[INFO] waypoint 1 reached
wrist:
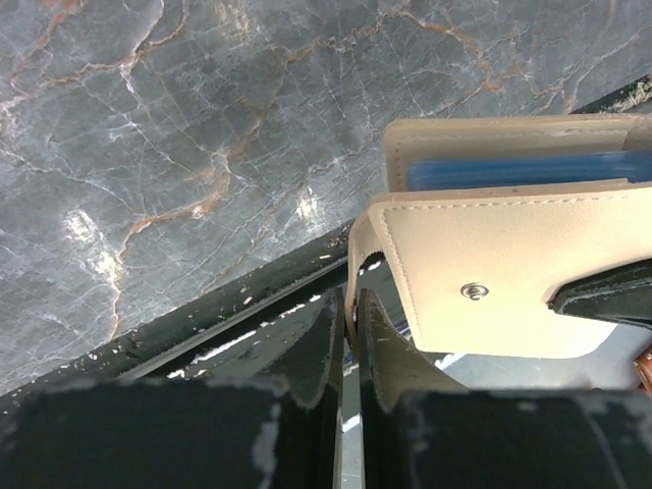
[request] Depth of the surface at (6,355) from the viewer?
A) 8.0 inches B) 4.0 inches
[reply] A
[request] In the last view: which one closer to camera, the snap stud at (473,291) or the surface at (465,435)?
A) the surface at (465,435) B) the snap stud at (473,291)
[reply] A
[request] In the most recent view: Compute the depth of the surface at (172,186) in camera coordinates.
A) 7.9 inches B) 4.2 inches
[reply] A
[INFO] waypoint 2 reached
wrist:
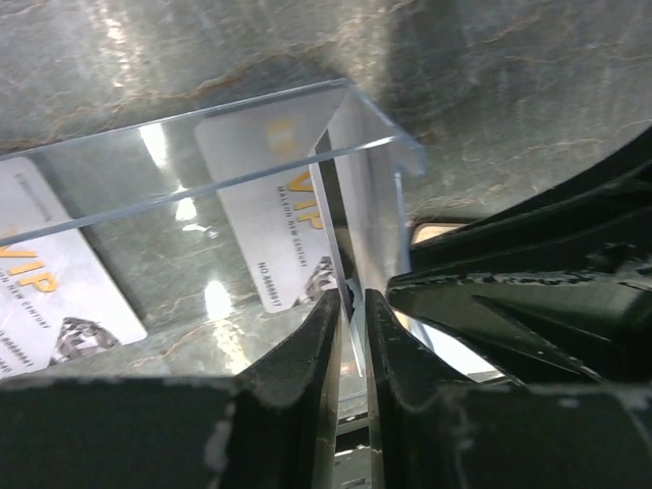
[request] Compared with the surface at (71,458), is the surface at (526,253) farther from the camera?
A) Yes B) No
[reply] A
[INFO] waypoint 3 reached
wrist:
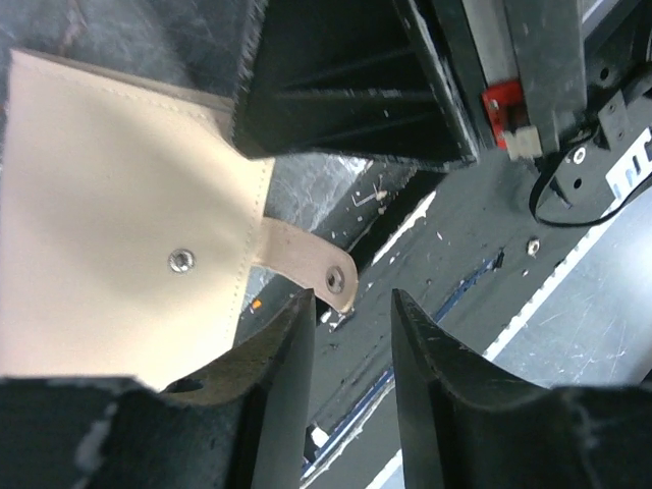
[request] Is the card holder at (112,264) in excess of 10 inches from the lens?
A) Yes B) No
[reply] B
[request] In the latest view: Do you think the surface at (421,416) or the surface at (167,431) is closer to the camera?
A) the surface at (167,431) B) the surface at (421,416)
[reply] A
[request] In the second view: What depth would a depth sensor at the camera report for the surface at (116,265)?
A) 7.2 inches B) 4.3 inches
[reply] A
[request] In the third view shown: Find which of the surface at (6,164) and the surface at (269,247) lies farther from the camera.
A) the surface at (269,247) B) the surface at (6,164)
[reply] A
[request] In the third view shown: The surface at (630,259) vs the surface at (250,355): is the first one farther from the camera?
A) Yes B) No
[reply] A
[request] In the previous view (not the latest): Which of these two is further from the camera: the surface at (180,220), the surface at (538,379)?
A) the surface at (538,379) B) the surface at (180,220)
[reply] B
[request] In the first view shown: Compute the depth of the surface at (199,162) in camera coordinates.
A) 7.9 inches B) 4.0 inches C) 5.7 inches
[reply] A
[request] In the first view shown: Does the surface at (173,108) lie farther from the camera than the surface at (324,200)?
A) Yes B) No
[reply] B
